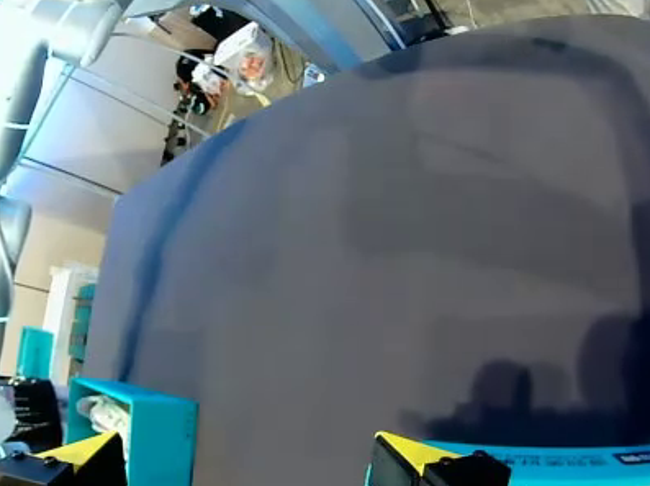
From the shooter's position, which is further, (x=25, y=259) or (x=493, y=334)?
(x=25, y=259)

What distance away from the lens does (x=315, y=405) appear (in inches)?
17.28

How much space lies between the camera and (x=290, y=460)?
421 millimetres

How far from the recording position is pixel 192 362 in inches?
23.55

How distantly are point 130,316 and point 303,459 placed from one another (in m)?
0.631

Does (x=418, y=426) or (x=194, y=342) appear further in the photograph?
(x=194, y=342)

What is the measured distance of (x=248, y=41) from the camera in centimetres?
213.4

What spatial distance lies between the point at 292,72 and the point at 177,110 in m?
1.181

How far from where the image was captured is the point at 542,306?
0.336m

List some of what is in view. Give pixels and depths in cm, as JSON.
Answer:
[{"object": "shoes", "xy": [107, 416], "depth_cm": 53.6}]

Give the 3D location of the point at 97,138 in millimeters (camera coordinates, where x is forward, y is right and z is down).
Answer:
(2063, -1584, -855)

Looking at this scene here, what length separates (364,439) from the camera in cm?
38.5

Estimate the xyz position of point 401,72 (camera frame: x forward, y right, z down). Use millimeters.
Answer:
(563, 151, -308)

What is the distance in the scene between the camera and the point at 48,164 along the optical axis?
1.718 meters

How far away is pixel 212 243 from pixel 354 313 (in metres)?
0.366

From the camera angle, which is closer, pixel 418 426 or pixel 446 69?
pixel 418 426

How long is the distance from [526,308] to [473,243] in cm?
10.4

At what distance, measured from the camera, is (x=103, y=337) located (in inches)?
33.60
